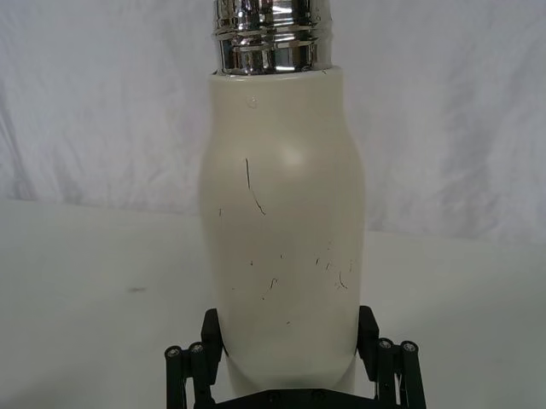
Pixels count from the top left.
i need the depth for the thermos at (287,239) about 4.7 inches
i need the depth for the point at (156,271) about 14.7 inches
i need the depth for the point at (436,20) about 14.3 inches
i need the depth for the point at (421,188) about 17.4 inches
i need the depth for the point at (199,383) about 5.5 inches
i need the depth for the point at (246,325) about 5.5 inches
